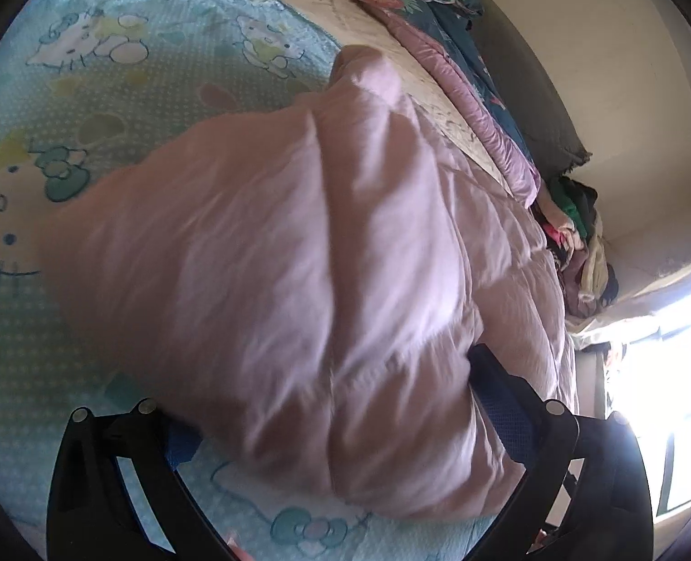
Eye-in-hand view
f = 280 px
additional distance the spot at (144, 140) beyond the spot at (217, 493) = 2.2 centimeters
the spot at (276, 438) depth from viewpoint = 6.7 centimeters
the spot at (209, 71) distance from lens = 14.2 centimeters
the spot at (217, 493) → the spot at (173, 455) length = 4.6 centimeters
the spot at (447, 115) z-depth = 63.3 centimeters
